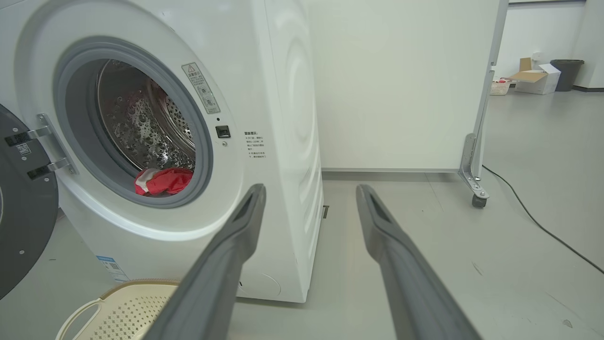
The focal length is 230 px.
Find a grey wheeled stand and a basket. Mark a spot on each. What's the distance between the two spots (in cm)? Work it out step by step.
Grey wheeled stand: pixel (479, 199), depth ≈ 80.0 cm
Basket: pixel (130, 305), depth ≈ 51.8 cm
Difference in the image plane ≈ 104.4 cm
Depth difference = 80.0 − 51.8 = 28.2 cm
Straight-line distance = √(difference in the image plane² + depth difference²) = √(104.4² + 28.2²) = 108.1 cm
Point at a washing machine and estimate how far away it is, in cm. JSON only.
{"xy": [139, 89], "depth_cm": 64.4}
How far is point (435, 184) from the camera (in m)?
0.97
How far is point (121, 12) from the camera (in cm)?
30.7
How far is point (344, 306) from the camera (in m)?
0.56
